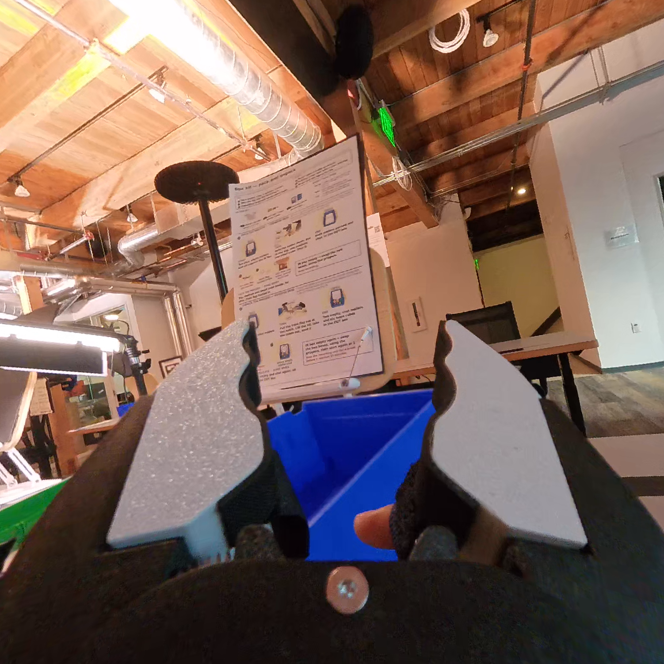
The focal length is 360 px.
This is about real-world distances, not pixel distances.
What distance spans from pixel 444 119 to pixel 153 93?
3329 mm

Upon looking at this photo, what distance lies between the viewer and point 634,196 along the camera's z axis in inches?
143.48

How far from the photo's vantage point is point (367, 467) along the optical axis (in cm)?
22.9

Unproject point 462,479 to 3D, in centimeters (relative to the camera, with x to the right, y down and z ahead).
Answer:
(2.6, 2.9, 6.7)

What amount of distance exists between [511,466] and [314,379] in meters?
0.513

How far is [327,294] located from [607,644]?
56.6cm

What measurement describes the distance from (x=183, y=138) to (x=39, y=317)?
3161 mm

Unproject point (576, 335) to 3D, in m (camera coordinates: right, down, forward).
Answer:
(1.233, 0.024, 1.723)

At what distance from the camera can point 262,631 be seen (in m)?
0.045

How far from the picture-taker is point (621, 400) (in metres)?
2.851

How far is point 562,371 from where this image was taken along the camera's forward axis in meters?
1.671

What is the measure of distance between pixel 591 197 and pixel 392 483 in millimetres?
4800

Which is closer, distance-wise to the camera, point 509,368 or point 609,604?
point 609,604

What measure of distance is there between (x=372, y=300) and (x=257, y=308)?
228 millimetres

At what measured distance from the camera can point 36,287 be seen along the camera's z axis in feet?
16.687

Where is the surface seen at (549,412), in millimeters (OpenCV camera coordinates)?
(53, 20, 83)

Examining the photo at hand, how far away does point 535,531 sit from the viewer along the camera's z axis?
0.192 feet

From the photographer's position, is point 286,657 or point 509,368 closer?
point 286,657

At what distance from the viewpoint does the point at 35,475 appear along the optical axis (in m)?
1.097

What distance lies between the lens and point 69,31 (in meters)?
2.027
